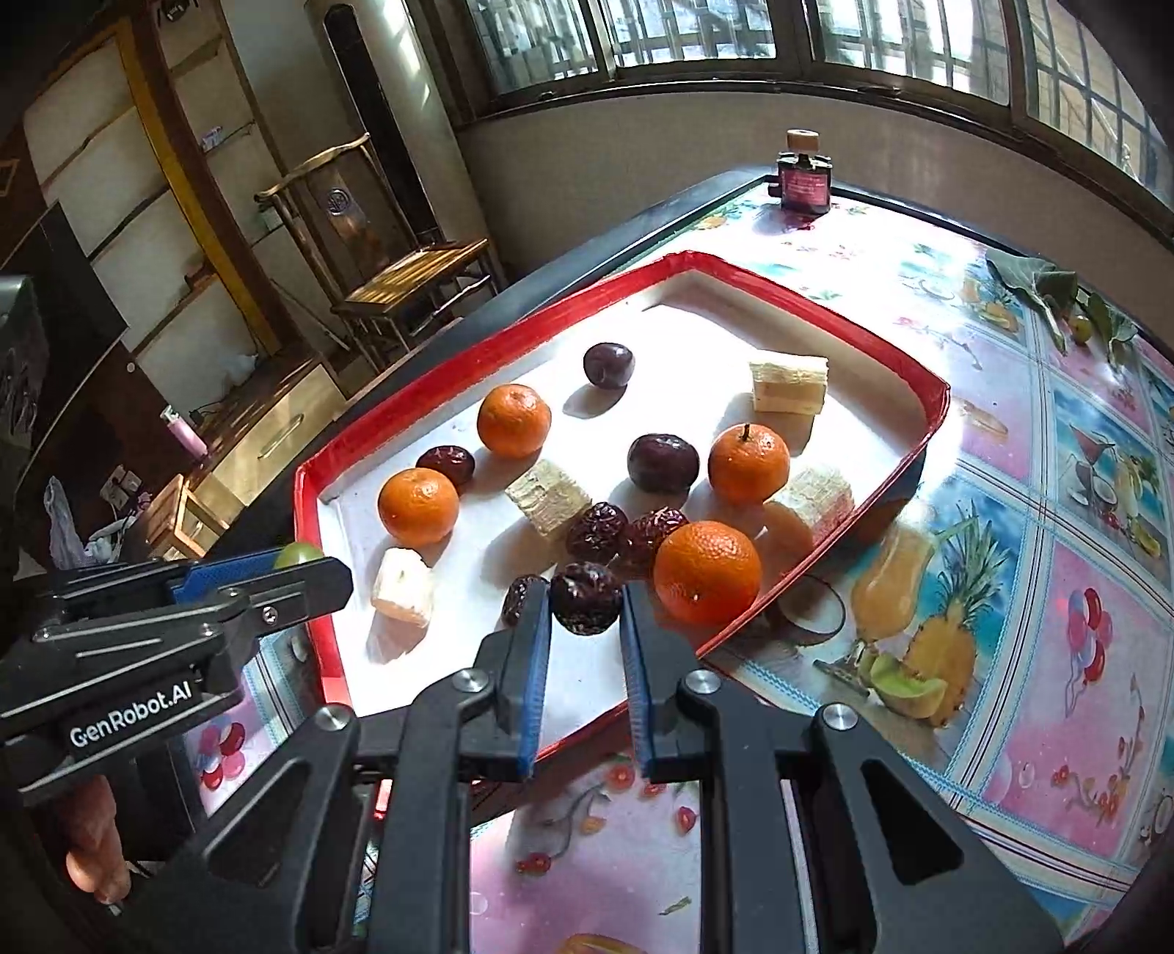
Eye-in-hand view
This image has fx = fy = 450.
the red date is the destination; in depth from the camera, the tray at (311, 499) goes closer
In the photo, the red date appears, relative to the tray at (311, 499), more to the right.
